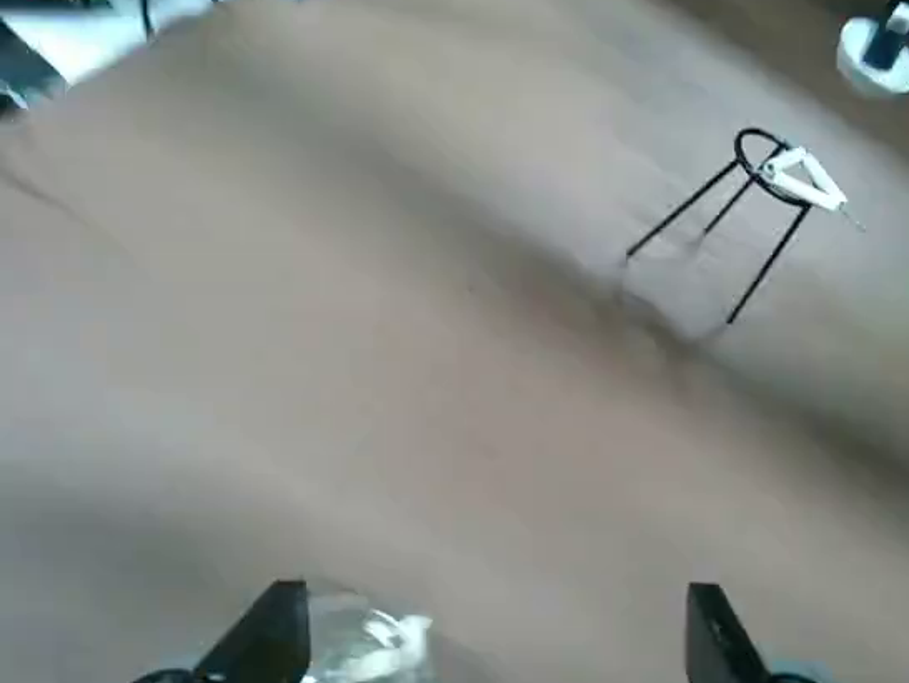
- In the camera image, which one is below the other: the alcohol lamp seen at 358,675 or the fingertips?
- In the camera image, the alcohol lamp seen at 358,675 is below the fingertips.
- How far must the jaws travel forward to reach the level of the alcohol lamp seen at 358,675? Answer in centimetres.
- Looks like 15.1 cm.
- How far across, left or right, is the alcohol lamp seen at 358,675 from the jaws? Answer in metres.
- Around 0.083 m to the left.
